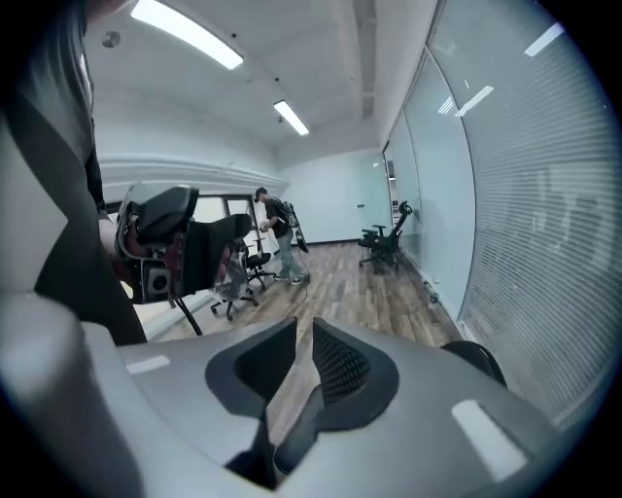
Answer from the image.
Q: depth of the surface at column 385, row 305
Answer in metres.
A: About 1.50 meters.
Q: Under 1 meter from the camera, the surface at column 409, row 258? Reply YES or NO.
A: NO
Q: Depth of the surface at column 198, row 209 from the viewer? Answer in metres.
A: Looks like 2.84 meters.
